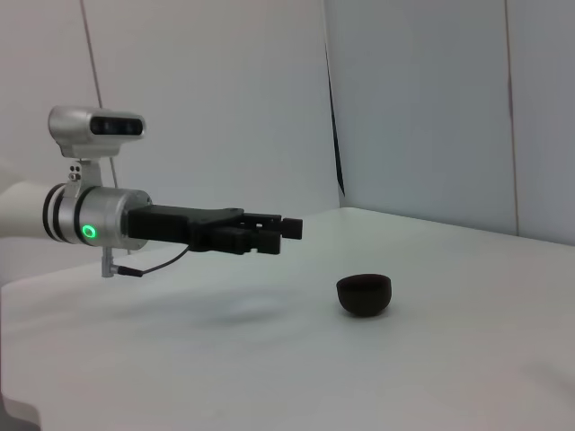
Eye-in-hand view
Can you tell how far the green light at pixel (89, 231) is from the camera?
52 cm
